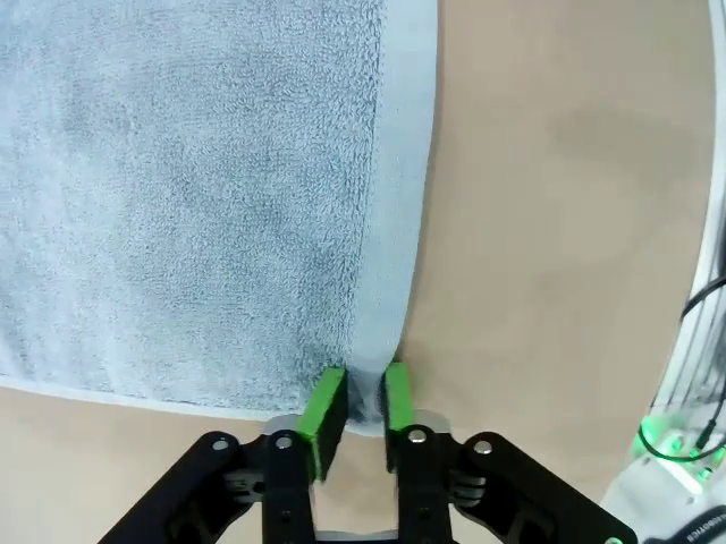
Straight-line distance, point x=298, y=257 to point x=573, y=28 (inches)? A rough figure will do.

Just about 5 in.

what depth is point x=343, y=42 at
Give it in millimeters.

The camera is 120 mm from point x=343, y=42.

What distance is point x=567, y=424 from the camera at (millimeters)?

About 172 mm from the camera.

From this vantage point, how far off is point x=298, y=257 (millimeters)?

About 141 mm.

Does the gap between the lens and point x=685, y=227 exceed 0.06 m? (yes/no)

yes

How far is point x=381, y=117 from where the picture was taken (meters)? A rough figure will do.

Point x=381, y=117 sits about 0.13 m away.

